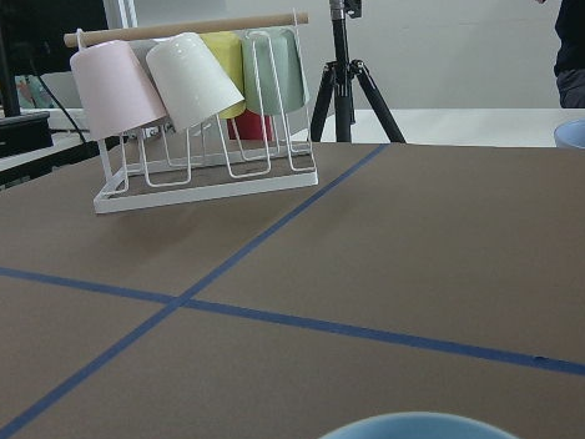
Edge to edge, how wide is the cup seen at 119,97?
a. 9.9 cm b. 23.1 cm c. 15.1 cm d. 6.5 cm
d

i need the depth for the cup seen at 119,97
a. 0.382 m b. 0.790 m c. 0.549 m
c

